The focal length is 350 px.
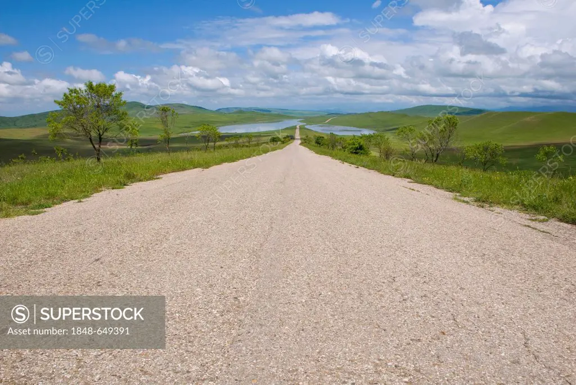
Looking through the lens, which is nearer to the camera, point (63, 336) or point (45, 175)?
point (63, 336)

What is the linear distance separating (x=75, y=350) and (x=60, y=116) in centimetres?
3166

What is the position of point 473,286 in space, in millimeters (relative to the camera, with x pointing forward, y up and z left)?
(4578, -1253, -2466)

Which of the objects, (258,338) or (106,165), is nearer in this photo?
(258,338)

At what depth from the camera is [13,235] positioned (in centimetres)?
659

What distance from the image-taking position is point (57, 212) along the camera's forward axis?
862 centimetres

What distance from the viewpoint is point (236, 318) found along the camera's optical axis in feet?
12.3

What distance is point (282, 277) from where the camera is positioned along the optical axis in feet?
15.9

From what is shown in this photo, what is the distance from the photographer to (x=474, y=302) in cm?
417

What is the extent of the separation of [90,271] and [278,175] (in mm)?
14025

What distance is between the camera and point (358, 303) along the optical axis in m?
4.09

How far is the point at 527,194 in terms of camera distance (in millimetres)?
10438

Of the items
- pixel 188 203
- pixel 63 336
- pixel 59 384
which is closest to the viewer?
pixel 59 384

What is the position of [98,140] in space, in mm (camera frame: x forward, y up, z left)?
(32938, 4938, 18116)

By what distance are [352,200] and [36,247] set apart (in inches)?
313

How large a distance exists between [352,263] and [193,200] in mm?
6446

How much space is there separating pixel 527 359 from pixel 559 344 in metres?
0.52

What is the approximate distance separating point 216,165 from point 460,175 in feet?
55.4

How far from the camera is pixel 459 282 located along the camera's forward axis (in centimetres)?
472

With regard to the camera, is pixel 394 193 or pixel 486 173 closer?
pixel 394 193

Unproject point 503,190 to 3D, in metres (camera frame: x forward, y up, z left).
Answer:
(11.87, 0.08, -7.42)

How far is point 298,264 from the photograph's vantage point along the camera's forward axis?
17.5ft

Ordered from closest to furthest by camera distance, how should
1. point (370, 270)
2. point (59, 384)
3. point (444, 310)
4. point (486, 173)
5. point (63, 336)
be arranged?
1. point (59, 384)
2. point (63, 336)
3. point (444, 310)
4. point (370, 270)
5. point (486, 173)
